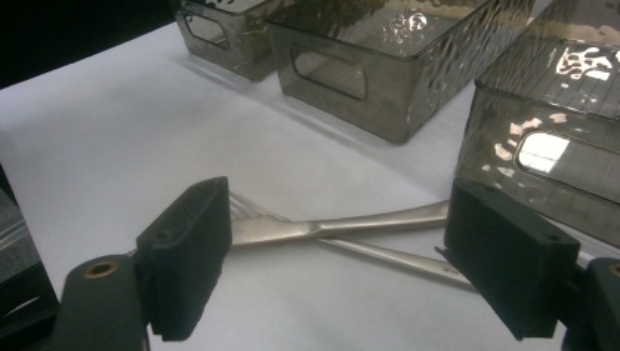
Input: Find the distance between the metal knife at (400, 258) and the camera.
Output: 19.3 centimeters
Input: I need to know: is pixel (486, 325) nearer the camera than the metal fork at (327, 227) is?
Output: yes
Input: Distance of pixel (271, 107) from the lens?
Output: 32.6 centimeters
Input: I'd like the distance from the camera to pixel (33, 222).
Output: 25.4 centimeters
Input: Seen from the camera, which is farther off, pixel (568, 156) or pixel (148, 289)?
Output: pixel (568, 156)
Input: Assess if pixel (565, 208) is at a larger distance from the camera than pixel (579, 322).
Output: yes
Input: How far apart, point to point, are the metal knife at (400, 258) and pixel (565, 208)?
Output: 10.0 centimeters
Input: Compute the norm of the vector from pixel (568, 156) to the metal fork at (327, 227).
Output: 13.7 centimeters
